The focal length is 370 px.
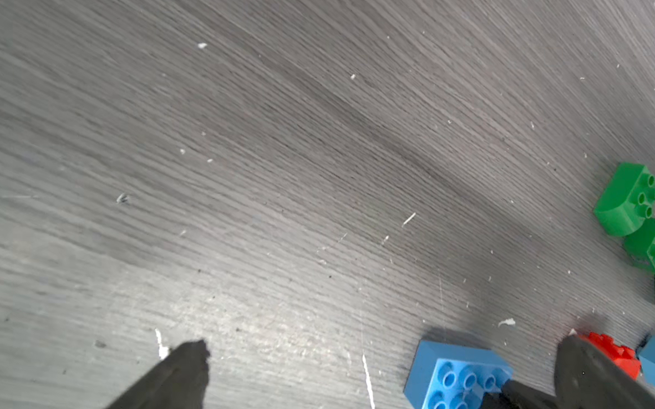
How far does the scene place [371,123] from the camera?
0.618 ft

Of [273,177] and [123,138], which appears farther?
[273,177]

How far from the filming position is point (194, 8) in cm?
15.2

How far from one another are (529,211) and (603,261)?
0.331 feet

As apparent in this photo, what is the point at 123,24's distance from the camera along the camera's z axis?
0.146m

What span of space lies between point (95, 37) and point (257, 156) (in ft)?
0.237

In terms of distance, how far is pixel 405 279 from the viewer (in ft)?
0.709

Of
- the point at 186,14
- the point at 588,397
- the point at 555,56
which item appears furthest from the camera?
the point at 555,56

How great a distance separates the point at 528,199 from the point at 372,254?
11.9cm

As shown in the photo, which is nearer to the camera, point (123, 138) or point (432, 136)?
point (123, 138)

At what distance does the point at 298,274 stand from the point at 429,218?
0.080 m

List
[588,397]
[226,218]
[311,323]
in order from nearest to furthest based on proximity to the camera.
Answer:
[588,397]
[226,218]
[311,323]

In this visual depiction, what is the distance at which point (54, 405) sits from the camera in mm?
170

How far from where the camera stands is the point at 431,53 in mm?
191

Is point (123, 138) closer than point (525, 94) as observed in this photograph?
Yes

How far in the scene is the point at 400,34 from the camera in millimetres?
183

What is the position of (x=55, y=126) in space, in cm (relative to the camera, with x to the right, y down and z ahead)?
(-9.8, -2.8, 14.8)

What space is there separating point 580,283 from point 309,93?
251mm

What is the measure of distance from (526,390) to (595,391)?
15.0cm

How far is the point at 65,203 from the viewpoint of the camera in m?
0.155

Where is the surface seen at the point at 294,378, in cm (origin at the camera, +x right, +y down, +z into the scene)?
(-1.5, 8.1, 20.4)

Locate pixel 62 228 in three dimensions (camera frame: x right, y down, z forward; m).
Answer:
(-0.098, 0.007, 0.157)

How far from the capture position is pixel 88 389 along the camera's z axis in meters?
0.173
